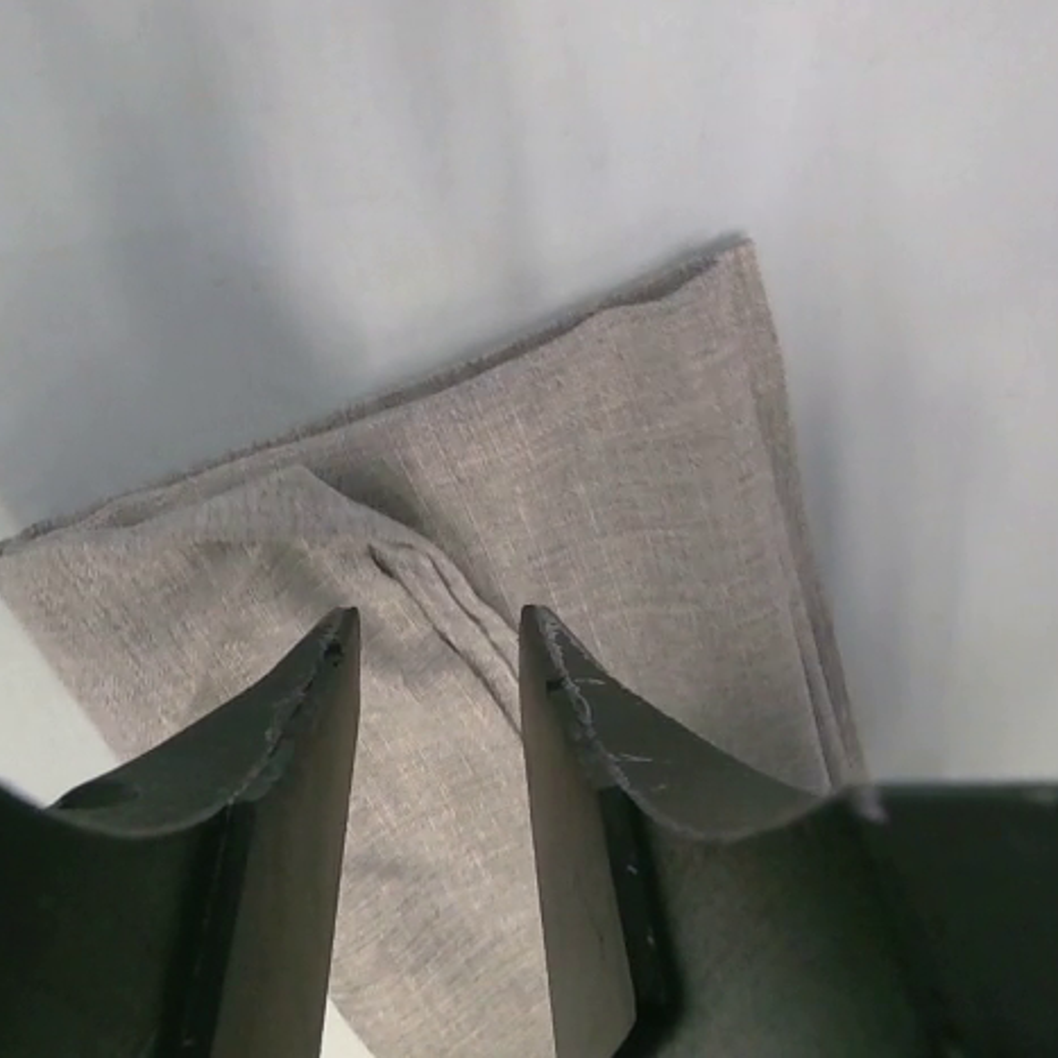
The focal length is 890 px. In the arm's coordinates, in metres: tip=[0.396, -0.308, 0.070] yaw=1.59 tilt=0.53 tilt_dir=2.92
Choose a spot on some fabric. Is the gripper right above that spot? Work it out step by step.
Fabric: at (599, 474)
Where the gripper would land: (406, 518)
Error right in the image ≈ 0.043 m
Error up in the image ≈ 0.006 m
Image right, in the arm's axes = (cos(yaw), sin(yaw)) = (cos(1.59), sin(1.59)) = (-0.019, 1.000)
Image up, in the arm's axes = (-sin(yaw), cos(yaw)) = (-1.000, -0.019)
Move = error right · image right + error up · image up = 0.043 · (-0.019, 1.000) + 0.006 · (-1.000, -0.019) = (-0.007, 0.043) m
New position = tip + move = (0.396, -0.308) + (-0.007, 0.043) = (0.389, -0.265) m
Distance to move = √((-0.007)² + 0.043²) = 0.044 m
Lined up (within 0.02 m)? 0.044 ≥ 0.02, so no
